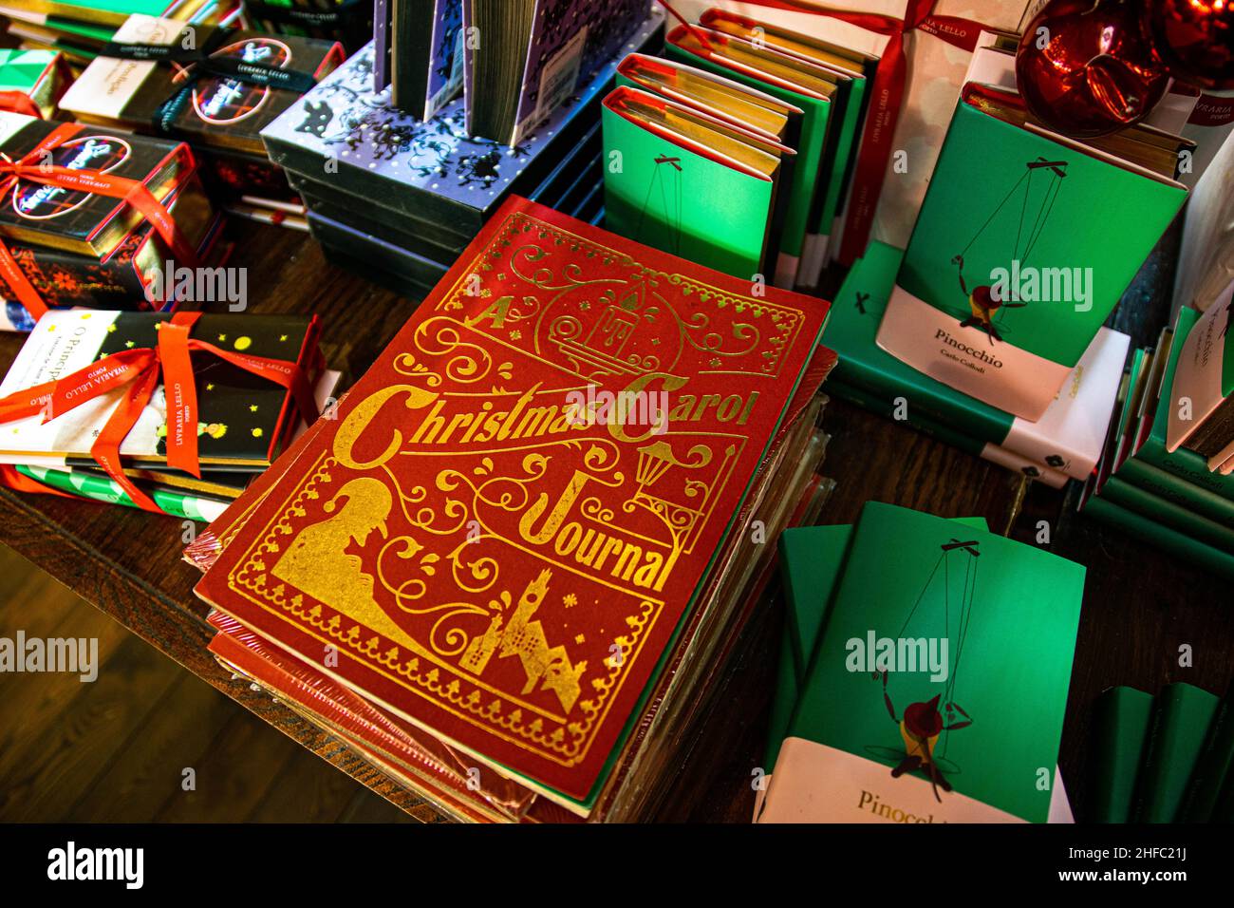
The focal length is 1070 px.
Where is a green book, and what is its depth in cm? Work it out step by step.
Position in the image: (1018, 254)
Opposite edges: (951, 385), (1077, 142)
Span in pixels = sqrt((1077 - 951)^2 + (385 - 142)^2) = 274 px
True span ≈ 12.9 cm
Distance = focal length * true span / span in pixels = 1070 * 12.9 / 274 = 50.4 cm
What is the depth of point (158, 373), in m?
0.56
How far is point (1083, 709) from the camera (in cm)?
50.7
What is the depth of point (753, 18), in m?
0.60
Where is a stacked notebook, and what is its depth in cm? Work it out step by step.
Position in the image: (532, 524)
Opposite edges: (340, 731), (744, 287)
Span in pixels = sqrt((744 - 340)^2 + (731 - 287)^2) = 600 px
True span ≈ 26.1 cm
Distance = focal length * true span / span in pixels = 1070 * 26.1 / 600 = 46.5 cm
